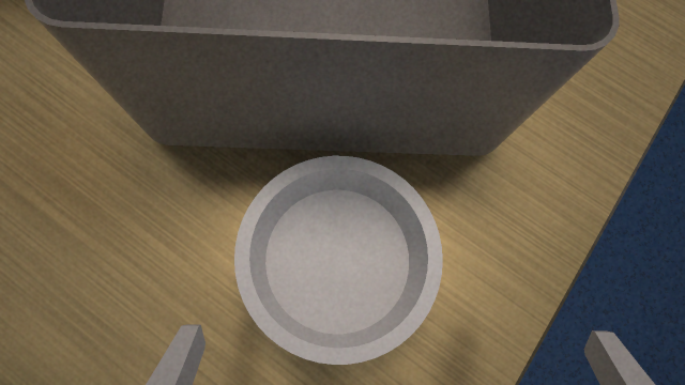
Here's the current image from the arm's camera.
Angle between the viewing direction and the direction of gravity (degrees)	16°
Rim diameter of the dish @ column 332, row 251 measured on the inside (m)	0.056 m
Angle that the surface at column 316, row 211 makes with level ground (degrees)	0°
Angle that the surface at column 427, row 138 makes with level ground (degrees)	90°
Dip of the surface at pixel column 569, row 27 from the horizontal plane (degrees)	90°
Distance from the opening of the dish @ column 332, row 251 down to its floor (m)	0.014 m
